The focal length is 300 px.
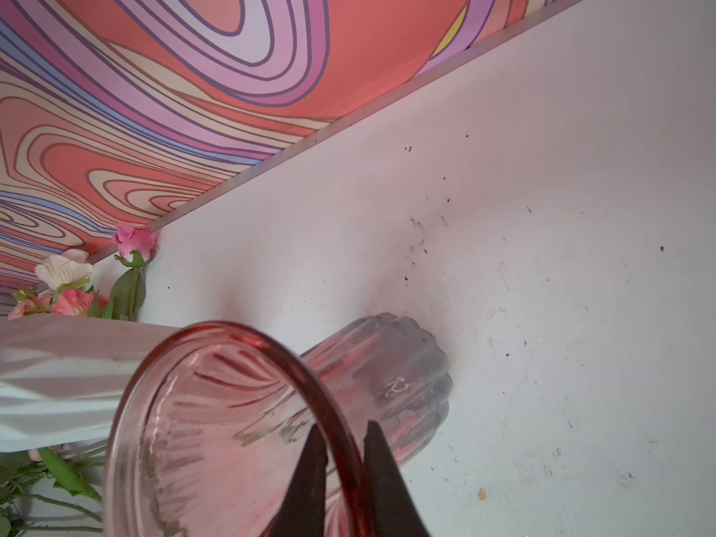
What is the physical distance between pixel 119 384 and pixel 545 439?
313 millimetres

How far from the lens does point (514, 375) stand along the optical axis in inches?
10.01

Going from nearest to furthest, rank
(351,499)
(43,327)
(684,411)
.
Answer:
(351,499) < (43,327) < (684,411)

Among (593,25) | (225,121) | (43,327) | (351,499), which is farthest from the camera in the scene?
(225,121)

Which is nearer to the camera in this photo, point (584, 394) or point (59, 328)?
point (59, 328)

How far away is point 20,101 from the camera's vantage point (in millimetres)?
310

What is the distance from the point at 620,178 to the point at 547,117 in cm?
8.4

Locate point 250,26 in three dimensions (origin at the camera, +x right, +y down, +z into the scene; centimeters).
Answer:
(-11.1, -23.3, 30.2)

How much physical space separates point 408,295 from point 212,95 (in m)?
0.320

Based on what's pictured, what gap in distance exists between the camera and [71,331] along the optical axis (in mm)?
187

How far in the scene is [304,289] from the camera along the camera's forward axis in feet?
1.140

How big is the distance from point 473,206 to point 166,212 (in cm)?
48.9

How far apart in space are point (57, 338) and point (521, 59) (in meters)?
0.460

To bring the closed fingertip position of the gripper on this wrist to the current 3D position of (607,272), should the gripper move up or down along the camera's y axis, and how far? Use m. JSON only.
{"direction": "up", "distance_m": 0.047}

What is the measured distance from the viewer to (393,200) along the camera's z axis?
336 mm

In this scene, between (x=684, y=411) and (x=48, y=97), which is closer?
(x=684, y=411)

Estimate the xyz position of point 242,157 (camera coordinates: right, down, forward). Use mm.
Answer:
(-174, -155, 440)

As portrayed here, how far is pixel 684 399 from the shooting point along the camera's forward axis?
218 mm

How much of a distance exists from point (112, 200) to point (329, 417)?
55.7cm

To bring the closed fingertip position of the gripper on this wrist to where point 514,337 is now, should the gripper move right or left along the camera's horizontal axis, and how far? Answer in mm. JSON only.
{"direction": "right", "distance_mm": 138}

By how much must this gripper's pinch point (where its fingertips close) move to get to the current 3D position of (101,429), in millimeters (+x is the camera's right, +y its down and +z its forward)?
(-173, 55, 105)

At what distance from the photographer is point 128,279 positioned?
0.438 m

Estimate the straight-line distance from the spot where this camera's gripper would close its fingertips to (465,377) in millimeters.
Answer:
202

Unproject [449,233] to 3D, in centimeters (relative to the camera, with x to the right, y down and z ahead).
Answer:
(8.9, -3.2, 30.3)

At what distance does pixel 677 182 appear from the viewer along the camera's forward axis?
0.821ft

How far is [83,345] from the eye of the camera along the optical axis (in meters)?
0.186

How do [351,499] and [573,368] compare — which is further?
[573,368]
